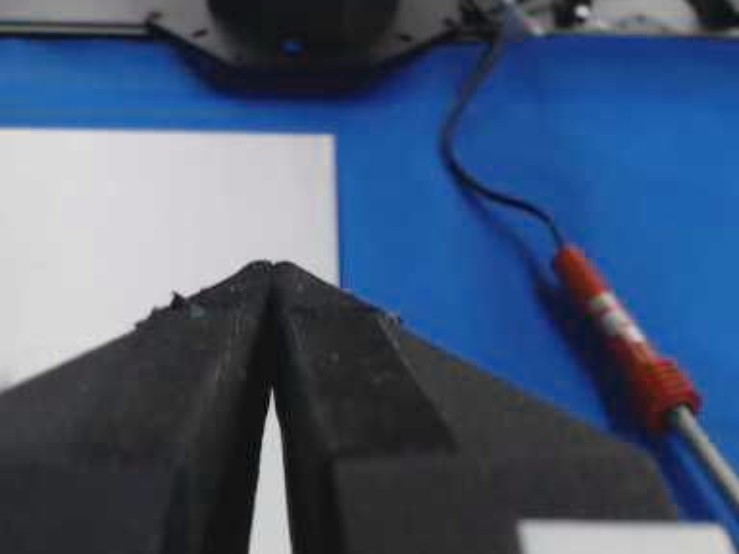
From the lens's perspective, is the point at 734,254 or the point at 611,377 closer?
the point at 611,377

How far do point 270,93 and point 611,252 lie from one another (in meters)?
0.216

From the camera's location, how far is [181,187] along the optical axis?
61.3 centimetres

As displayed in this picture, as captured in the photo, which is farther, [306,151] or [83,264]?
[306,151]

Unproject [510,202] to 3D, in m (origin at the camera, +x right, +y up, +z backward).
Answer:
(0.070, 0.037, -0.614)

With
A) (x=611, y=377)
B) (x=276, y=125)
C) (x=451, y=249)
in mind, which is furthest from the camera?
(x=276, y=125)

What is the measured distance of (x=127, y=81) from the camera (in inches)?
27.34

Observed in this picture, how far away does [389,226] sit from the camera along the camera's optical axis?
0.600 m

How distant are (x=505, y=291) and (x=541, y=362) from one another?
0.049 meters

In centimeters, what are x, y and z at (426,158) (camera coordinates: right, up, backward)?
(3.0, 6.2, -65.0)

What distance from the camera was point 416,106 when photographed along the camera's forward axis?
2.264 feet

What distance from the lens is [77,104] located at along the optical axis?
672mm

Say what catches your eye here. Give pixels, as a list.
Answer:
- soldering iron [634,362]

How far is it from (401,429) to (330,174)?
0.547 meters

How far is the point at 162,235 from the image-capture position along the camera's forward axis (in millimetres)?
580

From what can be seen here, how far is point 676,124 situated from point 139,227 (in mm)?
310

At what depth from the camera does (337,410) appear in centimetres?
9.3

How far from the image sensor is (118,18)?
0.738 m
